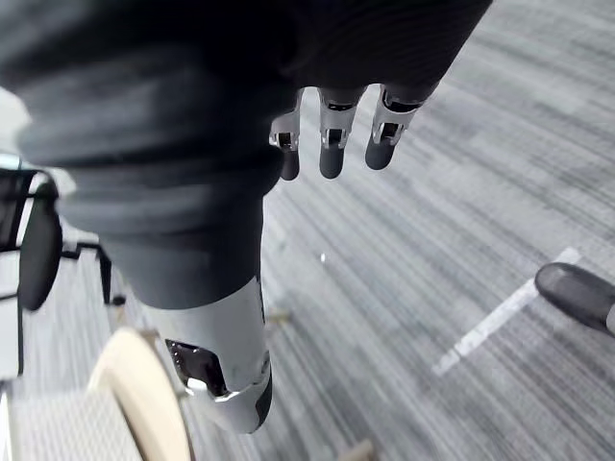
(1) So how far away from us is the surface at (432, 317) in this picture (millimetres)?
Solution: 575 mm
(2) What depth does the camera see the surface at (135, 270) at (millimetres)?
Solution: 55 mm
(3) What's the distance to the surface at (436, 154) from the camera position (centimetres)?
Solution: 62.4 cm
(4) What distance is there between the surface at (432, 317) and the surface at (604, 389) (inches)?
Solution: 10.1 in
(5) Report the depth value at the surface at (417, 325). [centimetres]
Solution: 59.1 cm
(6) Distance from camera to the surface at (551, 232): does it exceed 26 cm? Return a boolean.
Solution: true
